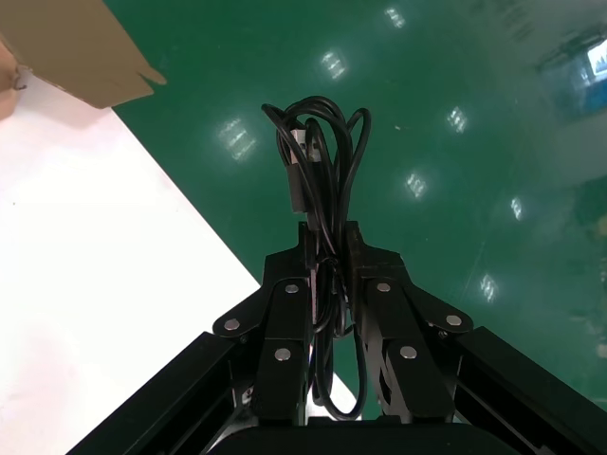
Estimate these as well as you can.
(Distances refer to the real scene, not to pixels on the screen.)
Question: The spot at (64, 235) to the spot at (106, 412), how far? Round it.
Answer: 6 inches.

Question: Tell which is farther away: the spot at (120, 68) or the spot at (103, 433).
Answer: The spot at (120, 68).

Question: distance from camera to the spot at (193, 160)? Round it.
Answer: 44 inches.

Question: Depth to the spot at (131, 300), please. Round it.
Answer: 15 inches.

